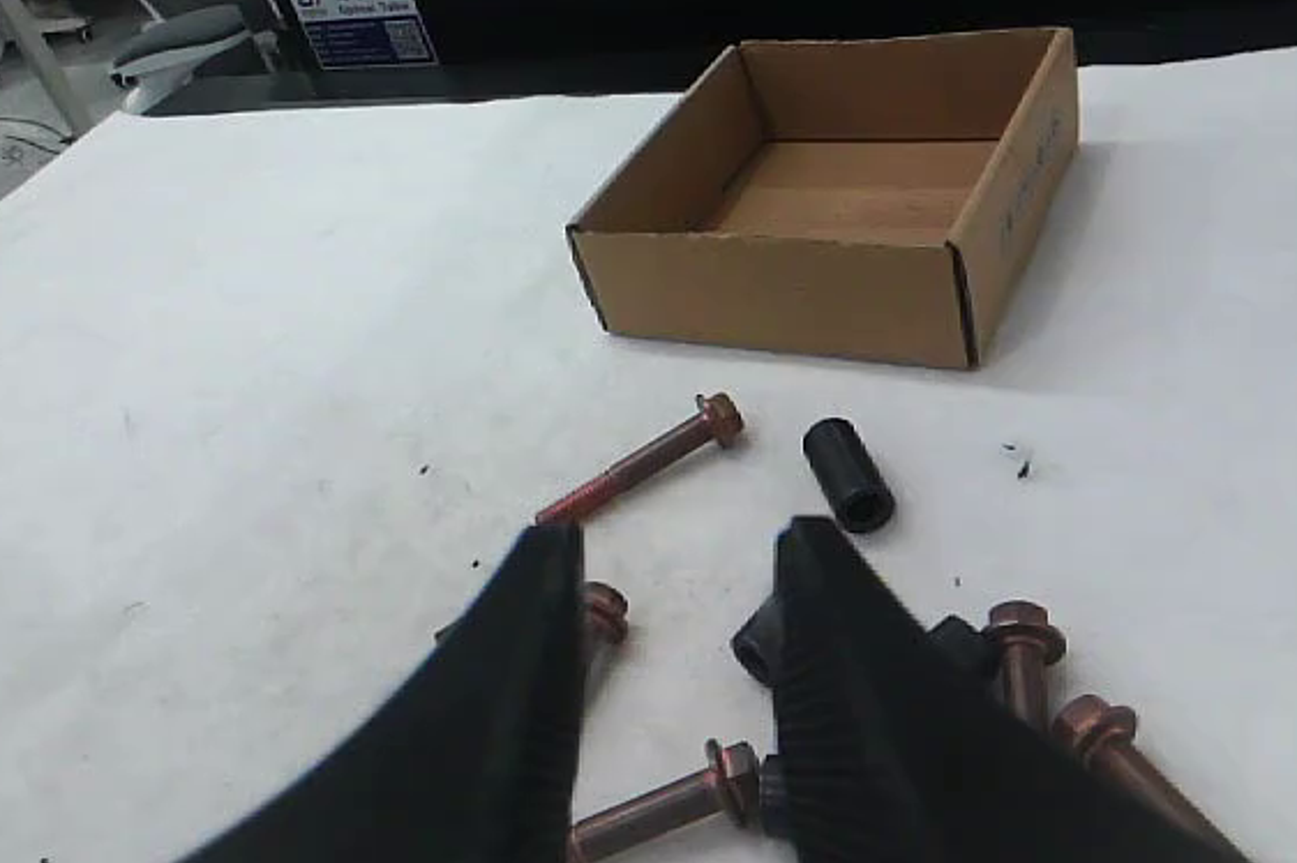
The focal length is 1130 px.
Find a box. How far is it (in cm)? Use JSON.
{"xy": [838, 197], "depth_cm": 48.9}
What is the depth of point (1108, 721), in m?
0.250
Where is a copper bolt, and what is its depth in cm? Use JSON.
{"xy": [1023, 631], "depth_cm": 27.2}
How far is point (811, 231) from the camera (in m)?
0.470
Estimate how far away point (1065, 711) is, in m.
0.260
